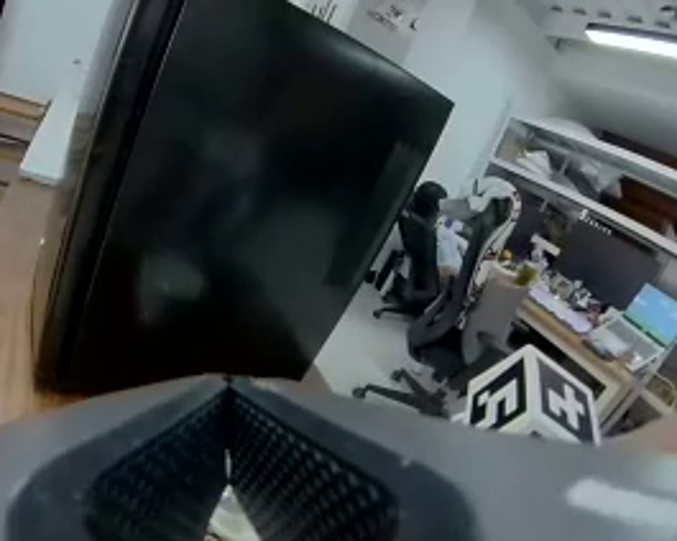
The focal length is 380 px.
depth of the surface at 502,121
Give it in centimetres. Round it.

327 cm

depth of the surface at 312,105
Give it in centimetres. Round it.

34 cm

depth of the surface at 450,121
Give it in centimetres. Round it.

287 cm

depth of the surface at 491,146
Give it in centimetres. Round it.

335 cm

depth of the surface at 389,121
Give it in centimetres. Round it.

41 cm

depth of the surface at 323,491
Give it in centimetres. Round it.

9 cm

